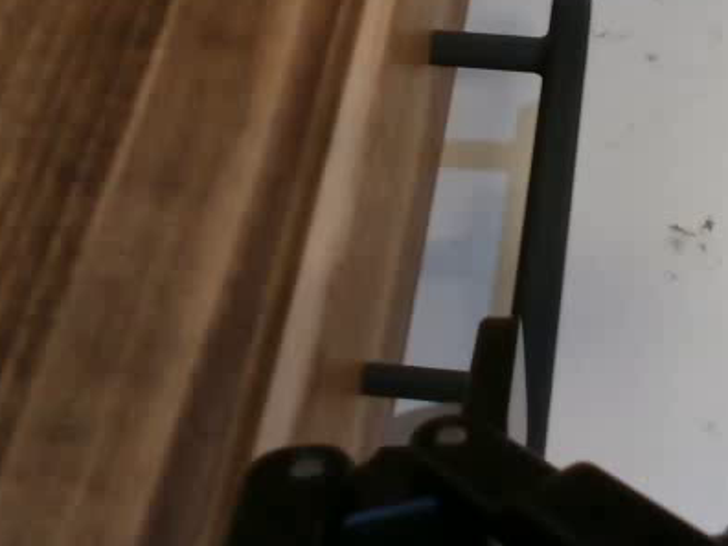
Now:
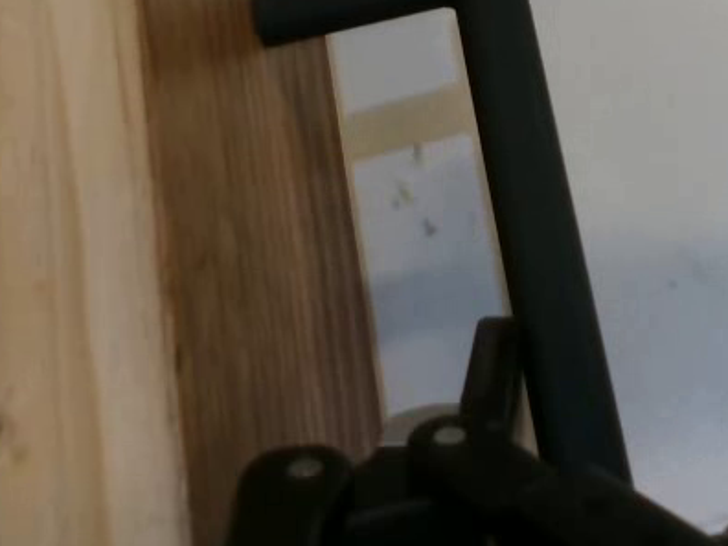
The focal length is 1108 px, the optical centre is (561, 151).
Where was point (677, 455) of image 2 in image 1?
out of view
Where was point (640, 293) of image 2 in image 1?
out of view
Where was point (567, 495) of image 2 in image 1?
on the gripper
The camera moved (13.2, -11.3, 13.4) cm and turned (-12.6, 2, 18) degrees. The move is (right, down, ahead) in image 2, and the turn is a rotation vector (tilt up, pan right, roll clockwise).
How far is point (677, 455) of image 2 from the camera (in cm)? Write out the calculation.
Match in image 1: out of view, so can't triangulate
Depth ~ 25.0 cm
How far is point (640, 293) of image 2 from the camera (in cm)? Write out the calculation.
Match in image 1: out of view, so can't triangulate
Depth ~ 26.3 cm
